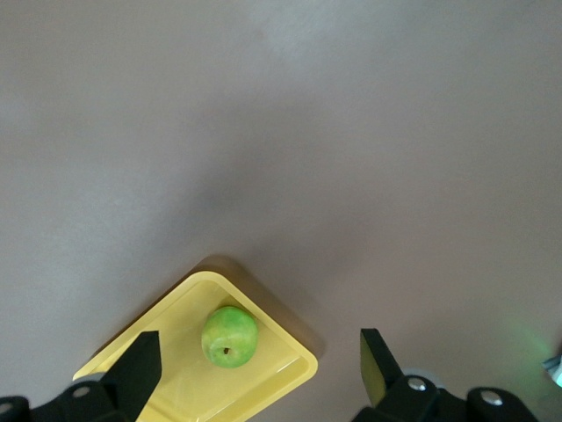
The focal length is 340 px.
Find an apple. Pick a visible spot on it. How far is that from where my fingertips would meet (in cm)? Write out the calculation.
Where the fingertips would meet: at (260, 336), depth ≈ 16.4 cm
Apple: at (229, 338), depth ≈ 46.1 cm
Forward = object depth − fingertip depth = 46.1 − 16.4 = 29.7 cm
Right of the fingertips ≈ -6.2 cm
Down from the fingertips ≈ 11.1 cm
Total distance = √(forward² + right² + down²) = √(29.7² + (-6.2)² + 11.1²) = 32.3 cm
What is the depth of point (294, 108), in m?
0.417
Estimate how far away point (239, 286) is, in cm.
51.4
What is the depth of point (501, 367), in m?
0.594
